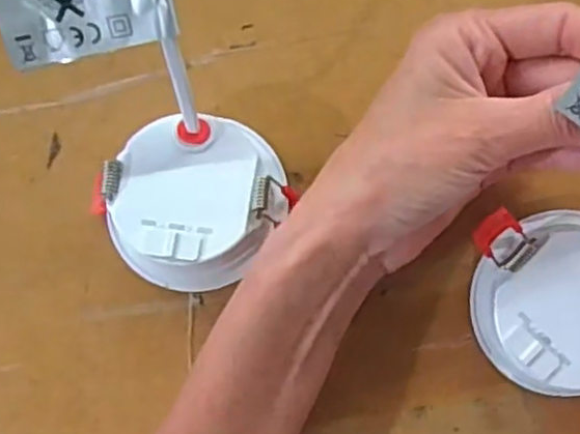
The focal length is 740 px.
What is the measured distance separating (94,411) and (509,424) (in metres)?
0.175

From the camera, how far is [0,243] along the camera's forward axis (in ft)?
1.068

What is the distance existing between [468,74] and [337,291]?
8.8 cm

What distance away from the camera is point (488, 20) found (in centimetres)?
24.7

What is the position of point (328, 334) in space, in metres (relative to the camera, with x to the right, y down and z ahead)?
(0.015, 0.043, 0.268)

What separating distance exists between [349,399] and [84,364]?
0.373ft

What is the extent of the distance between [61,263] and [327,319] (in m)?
0.126

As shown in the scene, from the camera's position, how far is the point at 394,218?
0.243 meters

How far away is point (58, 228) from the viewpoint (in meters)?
0.325

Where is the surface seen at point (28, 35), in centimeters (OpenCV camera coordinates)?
(-8.6, -6.0, 25.5)

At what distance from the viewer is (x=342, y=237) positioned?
24.6 centimetres

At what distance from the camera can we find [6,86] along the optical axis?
326mm

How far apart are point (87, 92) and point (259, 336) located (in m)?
0.137

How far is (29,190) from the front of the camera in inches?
12.82

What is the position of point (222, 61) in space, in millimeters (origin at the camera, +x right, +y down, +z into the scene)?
(-28, -66, 316)

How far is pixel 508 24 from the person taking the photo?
0.806 ft

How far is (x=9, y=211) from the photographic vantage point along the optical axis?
1.069 ft
